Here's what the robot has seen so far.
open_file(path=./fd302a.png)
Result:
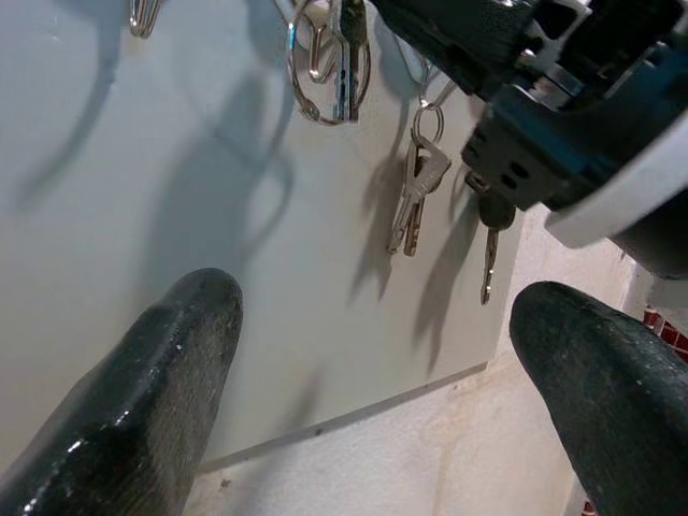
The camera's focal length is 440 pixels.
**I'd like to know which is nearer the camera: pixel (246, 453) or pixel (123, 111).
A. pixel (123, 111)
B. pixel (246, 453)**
A

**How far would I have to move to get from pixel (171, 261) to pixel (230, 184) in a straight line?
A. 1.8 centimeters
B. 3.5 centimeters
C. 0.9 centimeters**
B

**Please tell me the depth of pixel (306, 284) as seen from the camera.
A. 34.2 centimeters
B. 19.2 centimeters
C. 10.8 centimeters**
B

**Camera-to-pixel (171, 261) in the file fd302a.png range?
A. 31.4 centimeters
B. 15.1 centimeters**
B

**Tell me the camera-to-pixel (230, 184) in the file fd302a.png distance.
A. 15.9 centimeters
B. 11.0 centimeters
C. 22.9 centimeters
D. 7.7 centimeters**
A

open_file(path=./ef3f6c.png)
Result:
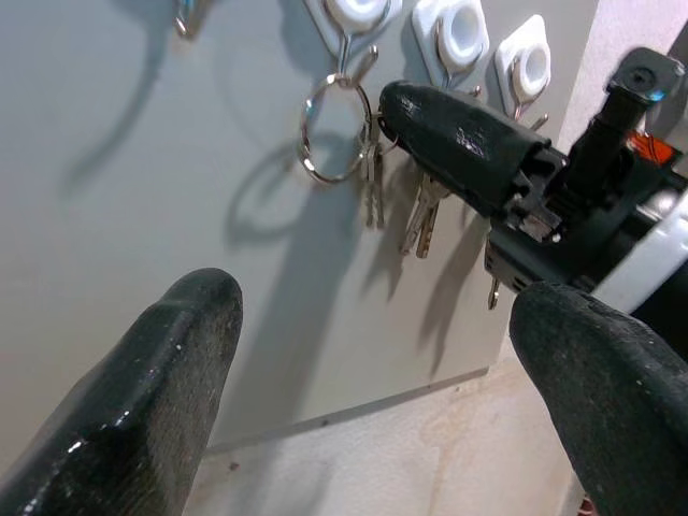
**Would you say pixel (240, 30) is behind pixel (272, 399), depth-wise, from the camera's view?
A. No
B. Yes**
A

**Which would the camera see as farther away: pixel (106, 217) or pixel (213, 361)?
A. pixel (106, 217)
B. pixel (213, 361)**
A

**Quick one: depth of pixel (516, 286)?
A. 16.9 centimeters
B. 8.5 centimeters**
A

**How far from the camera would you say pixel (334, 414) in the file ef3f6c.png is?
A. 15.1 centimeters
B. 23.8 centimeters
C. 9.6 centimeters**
B

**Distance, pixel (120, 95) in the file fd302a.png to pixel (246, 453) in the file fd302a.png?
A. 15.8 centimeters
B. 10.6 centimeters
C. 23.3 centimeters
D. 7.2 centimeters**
A

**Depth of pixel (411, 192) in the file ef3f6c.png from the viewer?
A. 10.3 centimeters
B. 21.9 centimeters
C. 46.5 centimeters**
B

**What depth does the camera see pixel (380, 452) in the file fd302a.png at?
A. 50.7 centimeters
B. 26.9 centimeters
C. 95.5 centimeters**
B

